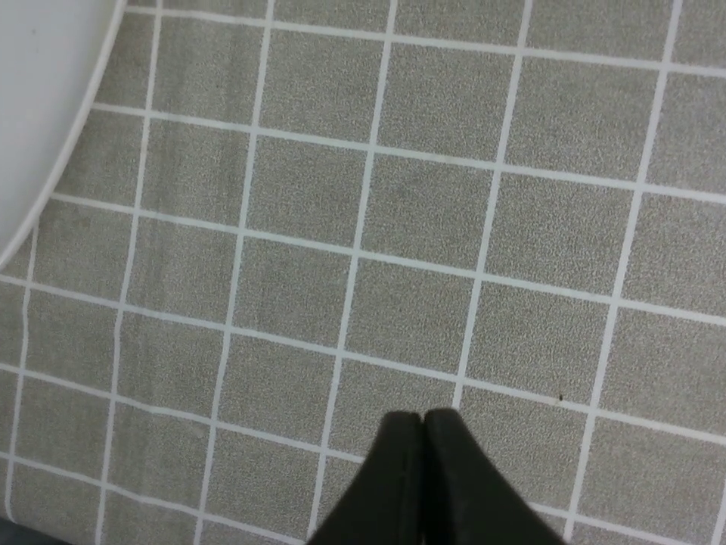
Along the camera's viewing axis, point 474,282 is 25.3 cm out.
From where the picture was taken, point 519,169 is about 24.6 cm away.
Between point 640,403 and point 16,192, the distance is 26.4 cm.
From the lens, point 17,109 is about 30.0 cm away.
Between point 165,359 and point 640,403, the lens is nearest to point 640,403.
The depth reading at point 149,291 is 29.3 cm.
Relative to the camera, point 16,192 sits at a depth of 29.8 cm.
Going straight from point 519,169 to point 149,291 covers 16.0 cm.
